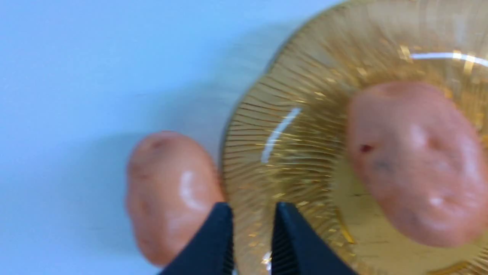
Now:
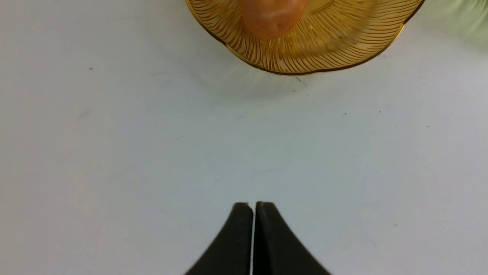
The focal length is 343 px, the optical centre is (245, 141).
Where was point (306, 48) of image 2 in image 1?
out of view
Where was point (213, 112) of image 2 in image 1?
out of view
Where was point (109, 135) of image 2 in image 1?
out of view
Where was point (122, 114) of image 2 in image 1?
out of view
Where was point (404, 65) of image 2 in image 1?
out of view
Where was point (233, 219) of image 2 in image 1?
on the gripper
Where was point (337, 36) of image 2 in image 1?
out of view
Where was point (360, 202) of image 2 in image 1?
out of view
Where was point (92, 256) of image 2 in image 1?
out of view
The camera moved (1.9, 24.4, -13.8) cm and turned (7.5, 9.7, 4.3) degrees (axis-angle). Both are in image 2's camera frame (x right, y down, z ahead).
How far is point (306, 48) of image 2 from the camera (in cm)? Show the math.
Same point in image 1: out of view, so can't triangulate
Estimated depth ≈ 35.3 cm
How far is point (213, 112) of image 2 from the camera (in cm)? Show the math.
Same point in image 1: out of view, so can't triangulate
Estimated depth ≈ 36.4 cm
